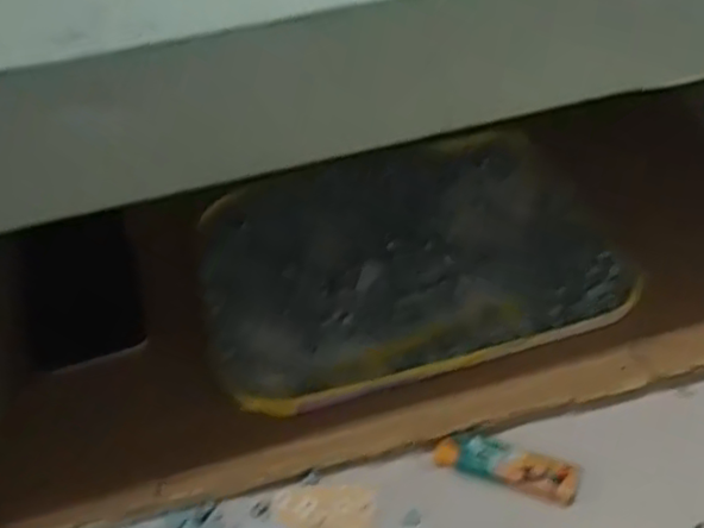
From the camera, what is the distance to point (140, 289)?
0.51 m

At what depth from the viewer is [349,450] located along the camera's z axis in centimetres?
44.5

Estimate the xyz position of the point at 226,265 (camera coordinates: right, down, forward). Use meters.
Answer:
(-0.085, 0.001, 0.535)

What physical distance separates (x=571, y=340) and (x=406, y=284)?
0.11 m

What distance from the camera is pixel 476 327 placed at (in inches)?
19.09

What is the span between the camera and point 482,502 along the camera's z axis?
0.42 metres

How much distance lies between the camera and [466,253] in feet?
1.73

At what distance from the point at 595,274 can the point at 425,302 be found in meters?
0.11

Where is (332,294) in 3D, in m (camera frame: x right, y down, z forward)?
(-0.013, 0.020, 0.508)

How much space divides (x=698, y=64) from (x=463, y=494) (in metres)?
0.25

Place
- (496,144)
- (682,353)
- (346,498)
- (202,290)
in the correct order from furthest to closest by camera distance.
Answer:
(496,144) → (202,290) → (682,353) → (346,498)

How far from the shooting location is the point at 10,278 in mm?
527

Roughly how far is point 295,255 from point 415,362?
12.7 cm

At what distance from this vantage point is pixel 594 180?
56.4 cm

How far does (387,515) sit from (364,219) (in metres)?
0.22

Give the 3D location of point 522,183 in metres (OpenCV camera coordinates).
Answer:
(0.129, -0.061, 0.578)

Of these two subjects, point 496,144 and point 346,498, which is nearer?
point 346,498

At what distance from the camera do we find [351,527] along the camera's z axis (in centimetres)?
41.4

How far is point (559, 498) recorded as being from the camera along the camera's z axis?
41.2 centimetres

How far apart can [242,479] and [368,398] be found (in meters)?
0.08

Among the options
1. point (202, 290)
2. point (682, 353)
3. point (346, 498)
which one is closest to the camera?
point (346, 498)

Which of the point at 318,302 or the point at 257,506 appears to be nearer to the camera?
the point at 257,506
